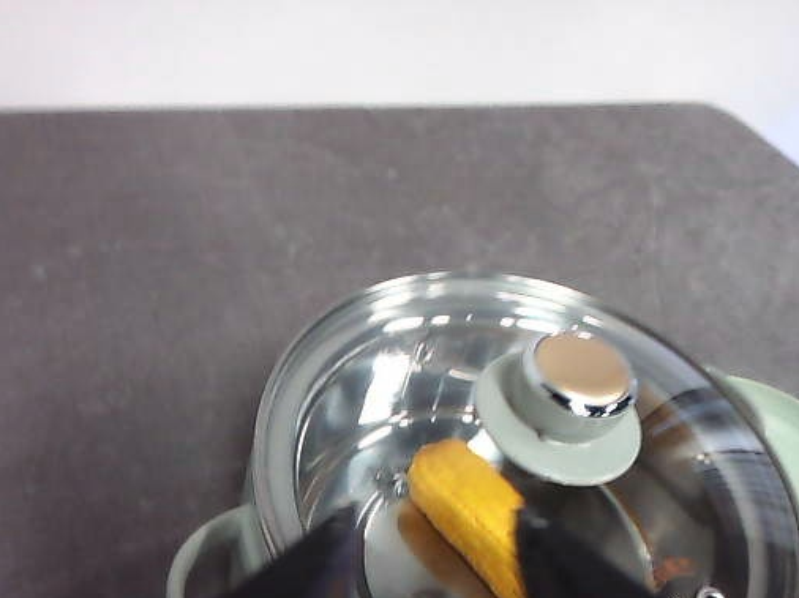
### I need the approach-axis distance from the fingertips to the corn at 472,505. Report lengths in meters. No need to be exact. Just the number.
0.19

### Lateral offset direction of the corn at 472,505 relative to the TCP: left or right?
right

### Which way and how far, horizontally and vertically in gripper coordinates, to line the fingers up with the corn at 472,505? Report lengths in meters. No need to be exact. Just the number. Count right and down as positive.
[0.02, 0.11]

